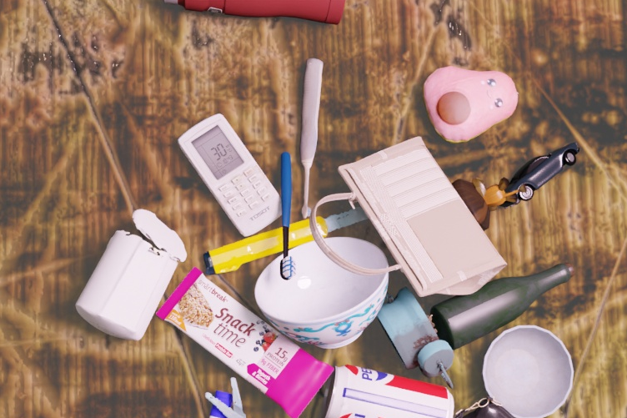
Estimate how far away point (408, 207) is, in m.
0.76
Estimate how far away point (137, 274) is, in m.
0.77
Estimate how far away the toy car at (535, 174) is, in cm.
90.0
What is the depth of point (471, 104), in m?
0.87
